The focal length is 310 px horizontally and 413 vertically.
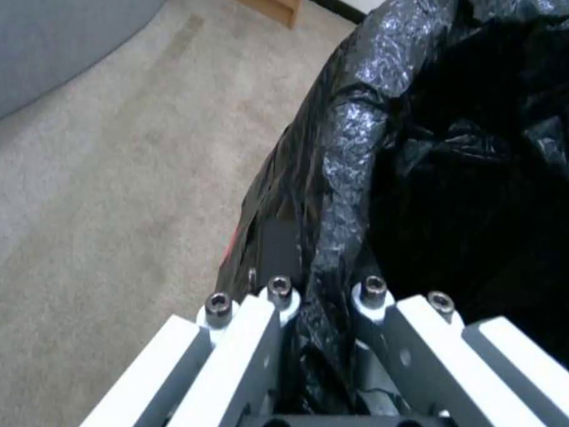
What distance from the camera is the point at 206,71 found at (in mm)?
819

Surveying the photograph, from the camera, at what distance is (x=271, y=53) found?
999mm

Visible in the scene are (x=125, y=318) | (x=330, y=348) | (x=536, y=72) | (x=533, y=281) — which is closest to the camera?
(x=330, y=348)

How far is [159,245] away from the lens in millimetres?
511

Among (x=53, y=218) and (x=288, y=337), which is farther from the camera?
(x=53, y=218)

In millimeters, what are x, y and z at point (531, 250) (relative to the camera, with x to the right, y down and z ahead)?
(165, 18, 206)

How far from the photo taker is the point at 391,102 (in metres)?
0.117

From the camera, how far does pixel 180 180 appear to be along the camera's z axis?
0.599 metres

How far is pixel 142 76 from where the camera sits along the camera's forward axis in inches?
28.31

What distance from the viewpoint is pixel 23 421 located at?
0.339 m

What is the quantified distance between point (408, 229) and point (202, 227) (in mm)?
413

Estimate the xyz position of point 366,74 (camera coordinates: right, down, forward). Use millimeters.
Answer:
(31, -39, 116)

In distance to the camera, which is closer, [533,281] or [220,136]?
[533,281]

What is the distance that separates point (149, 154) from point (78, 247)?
0.645 ft

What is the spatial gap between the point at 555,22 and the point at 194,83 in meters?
0.741

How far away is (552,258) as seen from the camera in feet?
0.657

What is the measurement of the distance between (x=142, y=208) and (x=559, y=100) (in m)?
0.546
